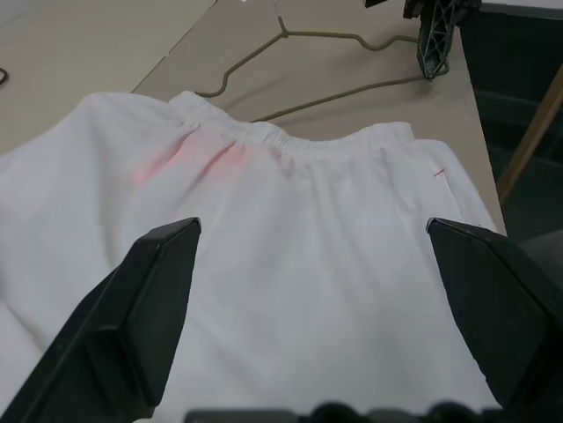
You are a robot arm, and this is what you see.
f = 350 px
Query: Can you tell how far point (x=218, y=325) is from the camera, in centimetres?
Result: 19.6
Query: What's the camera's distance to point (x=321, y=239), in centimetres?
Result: 22.9
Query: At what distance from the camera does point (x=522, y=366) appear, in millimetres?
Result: 66
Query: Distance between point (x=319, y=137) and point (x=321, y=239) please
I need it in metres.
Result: 0.119
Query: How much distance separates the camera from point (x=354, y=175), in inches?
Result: 10.3
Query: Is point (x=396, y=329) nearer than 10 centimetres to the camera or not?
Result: no
